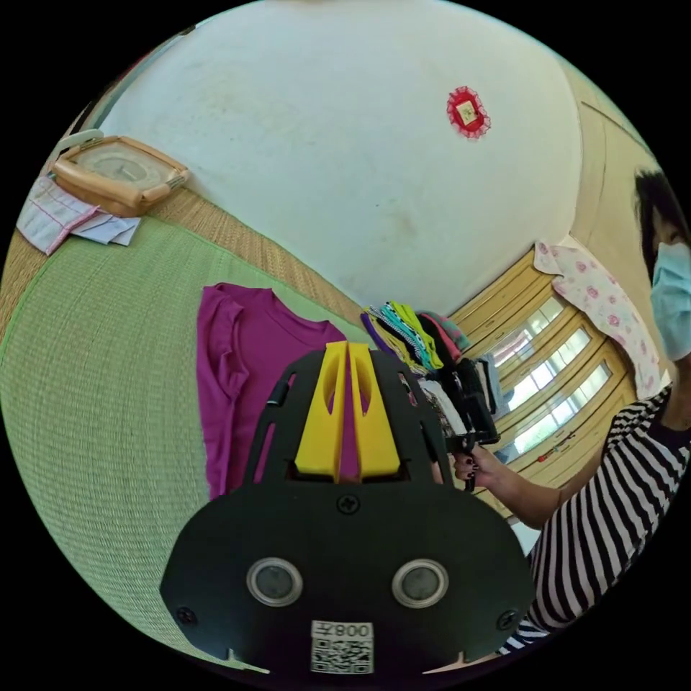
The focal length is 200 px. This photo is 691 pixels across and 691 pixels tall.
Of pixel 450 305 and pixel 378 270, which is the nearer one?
pixel 378 270

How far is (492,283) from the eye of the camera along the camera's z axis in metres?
1.48

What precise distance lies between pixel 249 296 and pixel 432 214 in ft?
3.08

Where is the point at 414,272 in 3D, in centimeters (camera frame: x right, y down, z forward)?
(39.6, -47.3, 111.1)

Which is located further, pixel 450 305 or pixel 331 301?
pixel 450 305

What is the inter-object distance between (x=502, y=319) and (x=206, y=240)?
75.63 inches

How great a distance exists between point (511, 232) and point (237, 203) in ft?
5.63

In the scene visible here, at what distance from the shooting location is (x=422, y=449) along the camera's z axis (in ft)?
0.22

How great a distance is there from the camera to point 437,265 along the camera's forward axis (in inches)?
44.29

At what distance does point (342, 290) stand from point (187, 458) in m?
1.01

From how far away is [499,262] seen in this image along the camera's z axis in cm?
129.6

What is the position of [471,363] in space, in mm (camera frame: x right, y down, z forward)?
(846, 74, 1236)

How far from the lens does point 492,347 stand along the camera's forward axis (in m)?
1.41

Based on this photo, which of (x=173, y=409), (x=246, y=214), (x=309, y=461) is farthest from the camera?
(x=246, y=214)

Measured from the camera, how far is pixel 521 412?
119.8 cm

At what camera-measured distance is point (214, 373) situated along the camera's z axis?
0.25 metres

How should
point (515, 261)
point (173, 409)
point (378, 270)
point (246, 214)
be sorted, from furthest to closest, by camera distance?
point (515, 261)
point (378, 270)
point (246, 214)
point (173, 409)

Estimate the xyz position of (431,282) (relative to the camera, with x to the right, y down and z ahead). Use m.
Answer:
(0.561, -0.465, 1.239)

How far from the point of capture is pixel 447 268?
117.9cm

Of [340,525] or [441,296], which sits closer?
[340,525]

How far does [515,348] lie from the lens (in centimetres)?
131.7

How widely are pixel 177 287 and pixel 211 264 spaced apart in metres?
0.13

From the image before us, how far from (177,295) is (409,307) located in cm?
98.4
